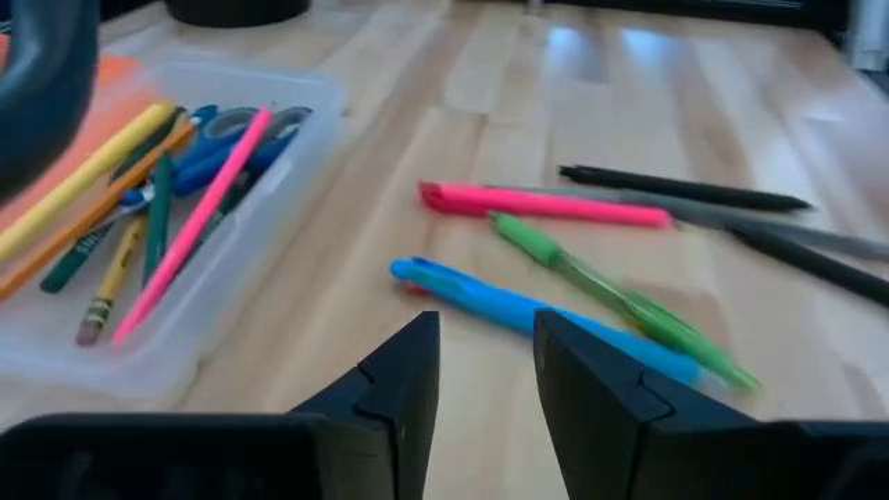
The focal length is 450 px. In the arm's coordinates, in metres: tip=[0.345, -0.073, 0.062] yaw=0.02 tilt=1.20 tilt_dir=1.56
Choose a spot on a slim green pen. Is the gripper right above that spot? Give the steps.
Slim green pen: at (659, 324)
Going straight down, the gripper lands at: (462, 461)
Offset right in the image: about 0.085 m
Offset up in the image: about 0.056 m
Image right, in the arm's axes = (cos(yaw), sin(yaw)) = (cos(0.02), sin(0.02)) = (1.000, 0.020)
Image up, in the arm's axes = (-sin(yaw), cos(yaw)) = (-0.020, 1.000)
Move = offset right * image right + offset up * image up = 0.085 * (1.000, 0.020) + 0.056 * (-0.020, 1.000) = (0.084, 0.058) m
Goal = tip + move = (0.345, -0.073) + (0.084, 0.058) = (0.429, -0.015) m
Distance to move = sqrt(0.084^2 + 0.058^2) = 0.102 m
Lined up (within 0.02 m)? 0.102 >= 0.02, so no
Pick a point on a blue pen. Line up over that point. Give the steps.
Blue pen: at (492, 303)
Going straight down, the gripper lands at: (462, 461)
Offset right in the image: about 0.013 m
Offset up in the image: about 0.062 m
Image right, in the arm's axes = (cos(yaw), sin(yaw)) = (cos(0.02), sin(0.02)) = (1.000, 0.020)
Image up, in the arm's axes = (-sin(yaw), cos(yaw)) = (-0.020, 1.000)
Move = offset right * image right + offset up * image up = 0.013 * (1.000, 0.020) + 0.062 * (-0.020, 1.000) = (0.012, 0.062) m
Goal = tip + move = (0.345, -0.073) + (0.012, 0.062) = (0.357, -0.011) m
Distance to move = sqrt(0.012^2 + 0.062^2) = 0.063 m
Lined up before the move (within 0.02 m)? 0.063 >= 0.02, so no
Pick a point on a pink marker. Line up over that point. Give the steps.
Pink marker: at (189, 234)
Going straight down, the gripper lands at: (462, 461)
Offset right in the image: about -0.124 m
Offset up in the image: about 0.090 m
Image right, in the arm's axes = (cos(yaw), sin(yaw)) = (cos(0.02), sin(0.02)) = (1.000, 0.020)
Image up, in the arm's axes = (-sin(yaw), cos(yaw)) = (-0.020, 1.000)
Move = offset right * image right + offset up * image up = -0.124 * (1.000, 0.020) + 0.090 * (-0.020, 1.000) = (-0.126, 0.088) m
Goal = tip + move = (0.345, -0.073) + (-0.126, 0.088) = (0.219, 0.015) m
Distance to move = sqrt((-0.126)^2 + 0.088^2) = 0.154 m
Lined up before the move (within 0.02 m)? 0.154 >= 0.02, so no
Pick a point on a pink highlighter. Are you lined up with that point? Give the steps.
Pink highlighter: at (452, 199)
Going straight down, the gripper lands at: (462, 461)
Offset right in the image: about -0.003 m
Offset up in the image: about 0.137 m
Image right, in the arm's axes = (cos(yaw), sin(yaw)) = (cos(0.02), sin(0.02)) = (1.000, 0.020)
Image up, in the arm's axes = (-sin(yaw), cos(yaw)) = (-0.020, 1.000)
Move = offset right * image right + offset up * image up = -0.003 * (1.000, 0.020) + 0.137 * (-0.020, 1.000) = (-0.006, 0.137) m
Goal = tip + move = (0.345, -0.073) + (-0.006, 0.137) = (0.339, 0.064) m
Distance to move = sqrt((-0.006)^2 + 0.137^2) = 0.137 m
Lined up (within 0.02 m)? 0.137 >= 0.02, so no
